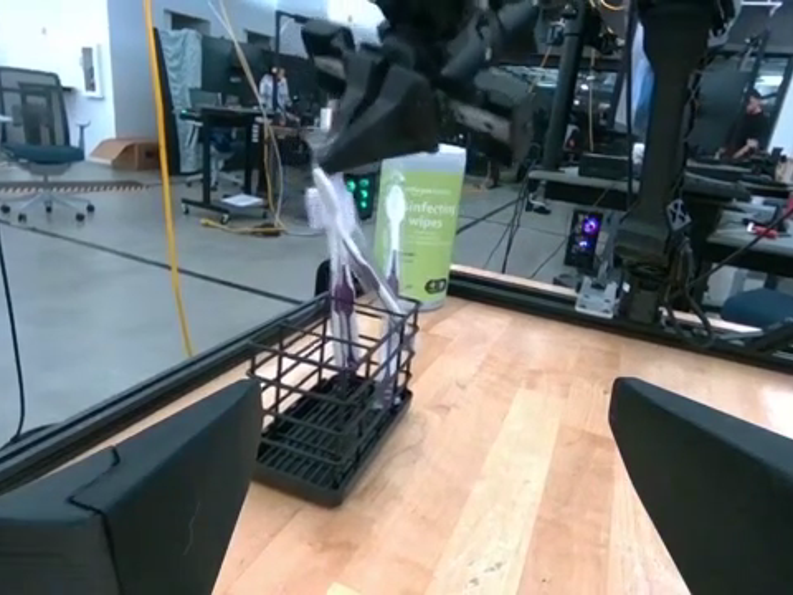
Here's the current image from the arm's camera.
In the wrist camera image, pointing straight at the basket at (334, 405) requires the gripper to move down.
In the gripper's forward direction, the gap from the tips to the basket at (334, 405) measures 0.29 m.
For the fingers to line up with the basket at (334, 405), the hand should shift 0.05 m to the left.
